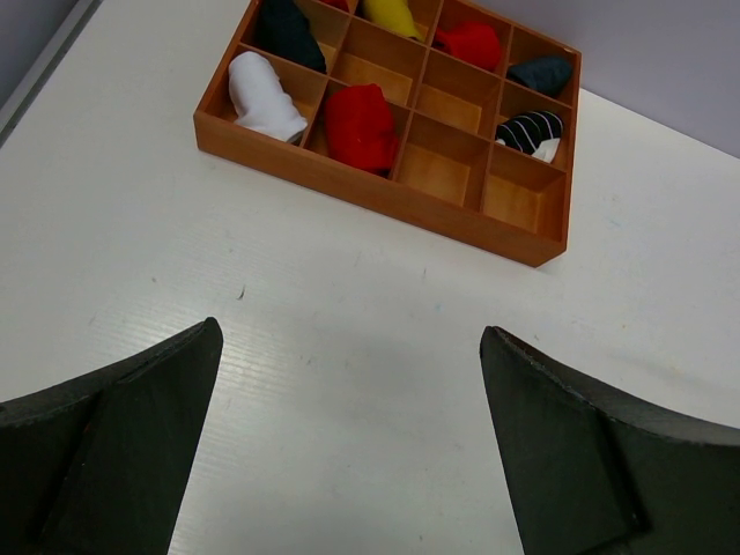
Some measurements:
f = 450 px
Width across the white sock at [266, 110], please. Report lengths in cm. Digits only.
4.6
Along its longest axis, how long is the white sock at [266, 110] (cm)? Digits only.
8.1
Work out how far the white sock at [266, 110] is from the camera's viewpoint. Report lengths in cm. Digits only.
37.5
